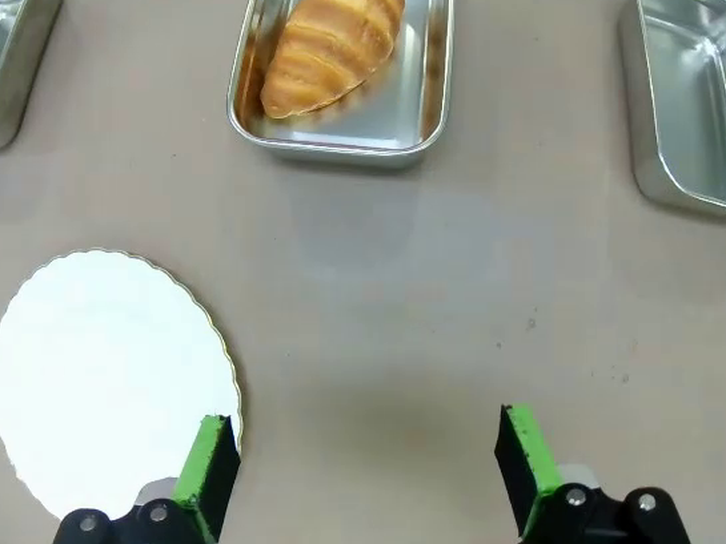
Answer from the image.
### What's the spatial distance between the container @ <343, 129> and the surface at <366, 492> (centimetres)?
Estimated: 24.5 centimetres.

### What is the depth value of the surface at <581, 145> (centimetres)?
It's roughly 30.9 centimetres from the lens.

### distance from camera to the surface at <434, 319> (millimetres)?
305 millimetres from the camera.

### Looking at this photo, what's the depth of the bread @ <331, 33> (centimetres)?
Around 27.6 centimetres.

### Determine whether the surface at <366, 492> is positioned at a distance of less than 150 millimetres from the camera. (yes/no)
no

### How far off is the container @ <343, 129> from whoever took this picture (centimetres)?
The camera is 31.7 centimetres from the container @ <343, 129>.

